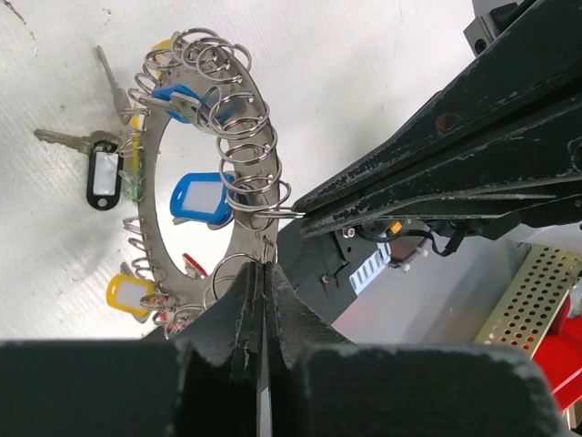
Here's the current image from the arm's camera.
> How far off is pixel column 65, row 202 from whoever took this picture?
10.4 inches
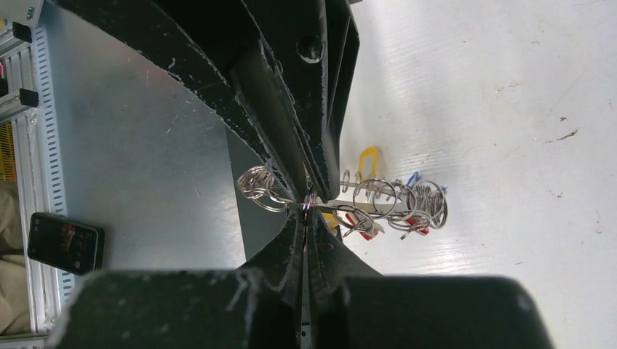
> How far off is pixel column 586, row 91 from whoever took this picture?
11.1 inches
